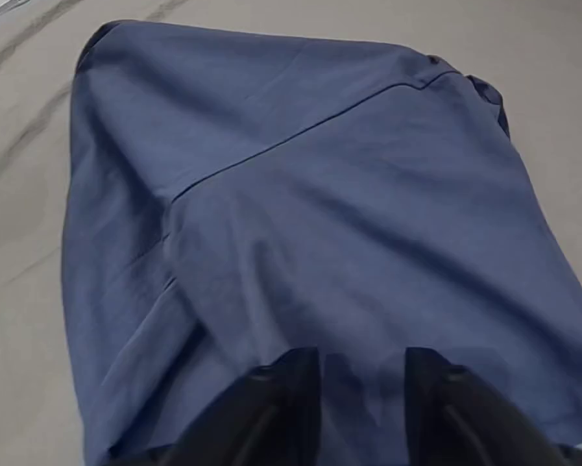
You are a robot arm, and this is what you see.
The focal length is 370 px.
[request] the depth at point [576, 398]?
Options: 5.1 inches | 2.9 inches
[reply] 5.1 inches
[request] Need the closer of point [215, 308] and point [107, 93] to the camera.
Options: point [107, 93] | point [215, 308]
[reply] point [215, 308]
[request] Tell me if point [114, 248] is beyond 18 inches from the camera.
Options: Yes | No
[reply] No
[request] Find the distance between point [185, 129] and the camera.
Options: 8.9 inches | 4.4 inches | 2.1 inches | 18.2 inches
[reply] 8.9 inches
